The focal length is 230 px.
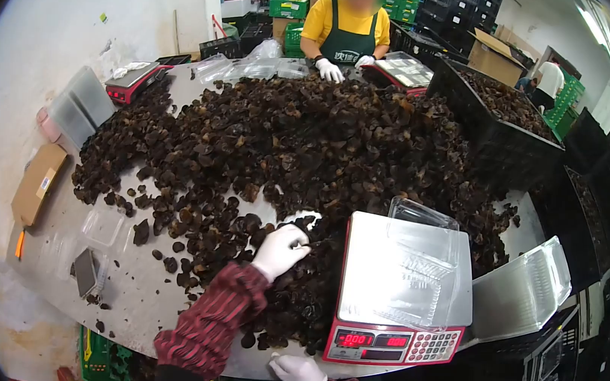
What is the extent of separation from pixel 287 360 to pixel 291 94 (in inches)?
25.76

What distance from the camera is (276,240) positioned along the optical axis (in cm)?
40.8

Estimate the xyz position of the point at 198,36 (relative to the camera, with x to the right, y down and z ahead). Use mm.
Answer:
(-1125, -1619, 1847)

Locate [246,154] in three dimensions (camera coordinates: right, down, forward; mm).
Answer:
(-157, -97, 602)

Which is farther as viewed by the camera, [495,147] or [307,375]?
[495,147]

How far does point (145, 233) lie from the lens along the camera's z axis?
490 mm

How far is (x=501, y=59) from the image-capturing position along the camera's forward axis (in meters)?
1.364

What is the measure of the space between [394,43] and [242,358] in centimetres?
173.0

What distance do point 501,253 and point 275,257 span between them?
69.2 cm

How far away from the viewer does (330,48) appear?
39.55 inches

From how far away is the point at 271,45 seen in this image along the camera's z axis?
2234mm

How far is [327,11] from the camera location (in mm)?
868

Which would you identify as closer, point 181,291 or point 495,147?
point 181,291

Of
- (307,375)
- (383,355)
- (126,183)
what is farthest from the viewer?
(126,183)

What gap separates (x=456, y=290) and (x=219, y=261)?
516 mm

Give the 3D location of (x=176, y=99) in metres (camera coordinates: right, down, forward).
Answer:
(-0.566, -0.400, 0.853)

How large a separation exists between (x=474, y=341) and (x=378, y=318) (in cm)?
33.8

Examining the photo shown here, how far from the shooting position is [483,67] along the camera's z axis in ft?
5.165

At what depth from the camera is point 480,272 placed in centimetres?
46.9

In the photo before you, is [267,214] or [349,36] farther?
[349,36]

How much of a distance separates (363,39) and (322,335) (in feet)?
4.034

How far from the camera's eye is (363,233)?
0.444 meters

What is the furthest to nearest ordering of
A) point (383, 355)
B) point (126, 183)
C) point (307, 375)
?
point (126, 183) > point (383, 355) > point (307, 375)
